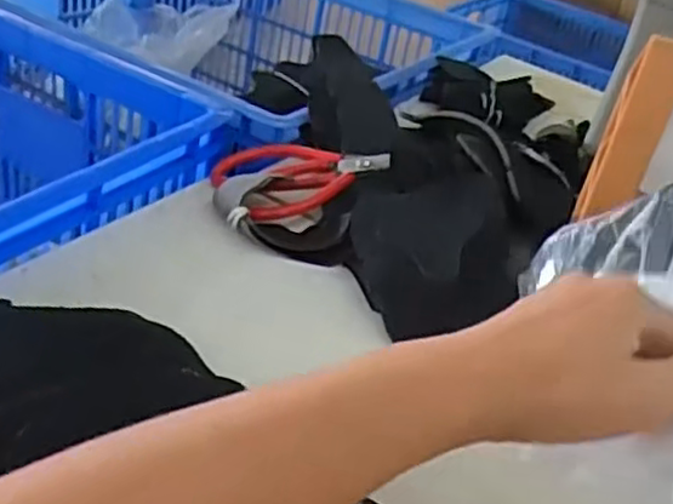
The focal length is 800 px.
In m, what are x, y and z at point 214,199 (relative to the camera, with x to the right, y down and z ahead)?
(-0.094, -0.040, 0.611)

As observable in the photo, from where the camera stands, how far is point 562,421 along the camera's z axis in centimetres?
27.1

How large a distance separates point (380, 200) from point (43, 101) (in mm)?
491

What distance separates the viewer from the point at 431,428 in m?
0.26

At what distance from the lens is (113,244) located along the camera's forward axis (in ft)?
1.85

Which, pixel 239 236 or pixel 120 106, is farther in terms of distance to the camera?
pixel 120 106

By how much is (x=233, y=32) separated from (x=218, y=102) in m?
0.62

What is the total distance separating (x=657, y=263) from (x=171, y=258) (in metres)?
0.31

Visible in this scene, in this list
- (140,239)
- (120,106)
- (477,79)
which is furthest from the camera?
(477,79)

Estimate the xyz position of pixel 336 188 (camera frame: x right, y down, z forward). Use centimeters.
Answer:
(0.0, -4.9, 61.8)

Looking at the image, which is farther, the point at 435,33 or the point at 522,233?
the point at 435,33

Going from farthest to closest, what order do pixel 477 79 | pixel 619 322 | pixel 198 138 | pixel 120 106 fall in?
pixel 477 79
pixel 120 106
pixel 198 138
pixel 619 322

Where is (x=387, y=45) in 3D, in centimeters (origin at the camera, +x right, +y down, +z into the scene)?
(7.3, -29.8, 116.1)

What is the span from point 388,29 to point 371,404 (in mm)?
982

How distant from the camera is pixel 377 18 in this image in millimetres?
1135

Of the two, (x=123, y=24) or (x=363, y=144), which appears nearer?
(x=363, y=144)

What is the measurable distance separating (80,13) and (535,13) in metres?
1.27

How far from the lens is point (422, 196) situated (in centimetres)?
58.6

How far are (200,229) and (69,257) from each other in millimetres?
96

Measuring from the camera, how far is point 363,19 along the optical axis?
45.88 inches

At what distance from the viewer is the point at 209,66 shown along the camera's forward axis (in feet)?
4.27

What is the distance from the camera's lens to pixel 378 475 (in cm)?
25.3

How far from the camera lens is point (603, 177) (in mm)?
512
